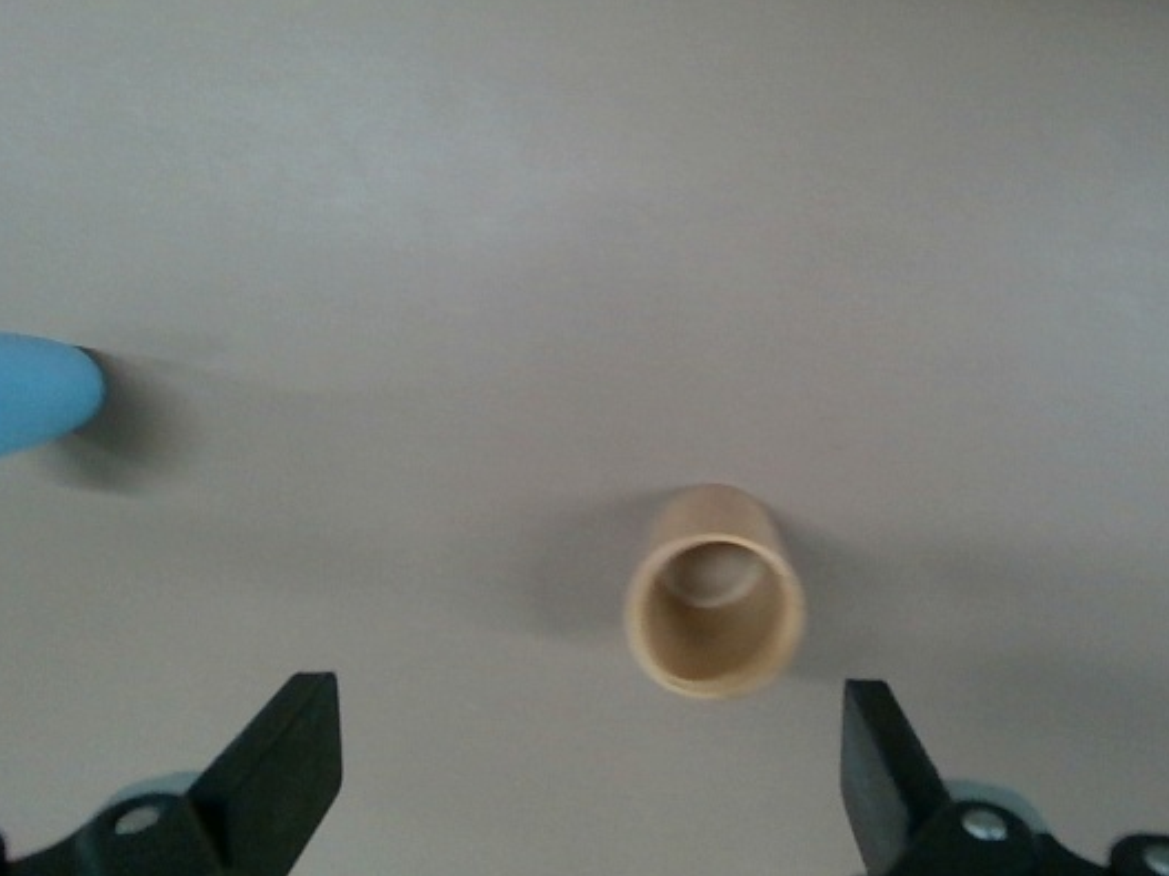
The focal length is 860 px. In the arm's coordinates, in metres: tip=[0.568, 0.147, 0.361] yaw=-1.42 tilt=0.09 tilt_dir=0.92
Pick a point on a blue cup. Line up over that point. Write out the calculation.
Blue cup: pixel (16, 391)
Where the gripper would land: (669, 453)
Gap right in the image ≈ -0.338 m
Gap up in the image ≈ 0.047 m
Image right, in the arm's axes = (cos(yaw), sin(yaw)) = (cos(-1.42), sin(-1.42)) = (0.150, -0.989)
Image up, in the arm's axes = (-sin(yaw), cos(yaw)) = (0.989, 0.150)
Move = gap right × image right + gap up × image up = -0.338 × (0.150, -0.989) + 0.047 × (0.989, 0.150) = (-0.004, 0.341) m
New position = tip + move = (0.568, 0.147) + (-0.004, 0.341) = (0.564, 0.488) m
Length of the move = √((-0.004)² + 0.341²) = 0.341 m
Lined up to begin with (within 0.02 m)? 0.341 ≥ 0.02, so no
